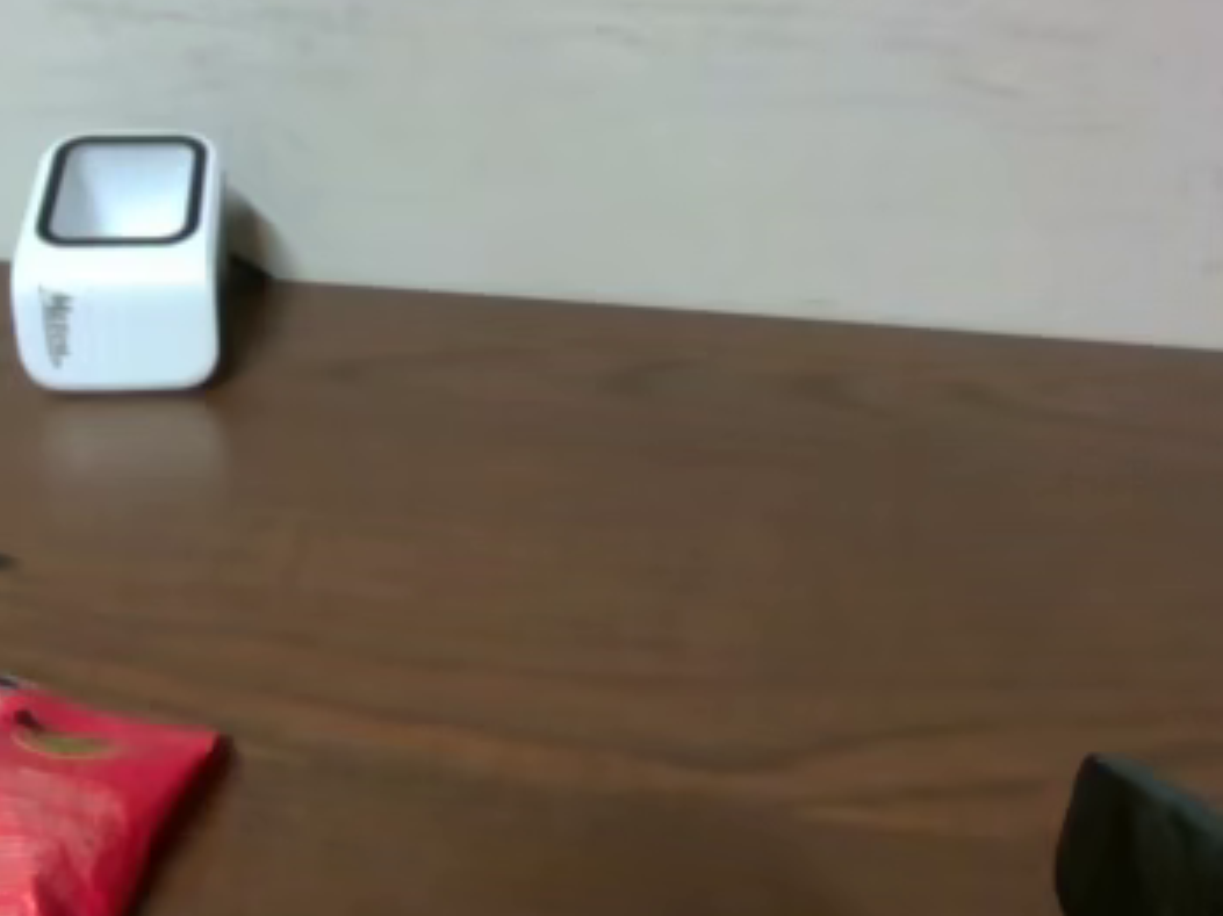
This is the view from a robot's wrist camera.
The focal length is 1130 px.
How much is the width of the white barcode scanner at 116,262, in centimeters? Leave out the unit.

8.6

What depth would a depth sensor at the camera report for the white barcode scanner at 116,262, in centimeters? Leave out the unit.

47.8

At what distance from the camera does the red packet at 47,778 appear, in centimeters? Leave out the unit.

27.1

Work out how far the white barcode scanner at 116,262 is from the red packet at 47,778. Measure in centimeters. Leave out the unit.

26.6

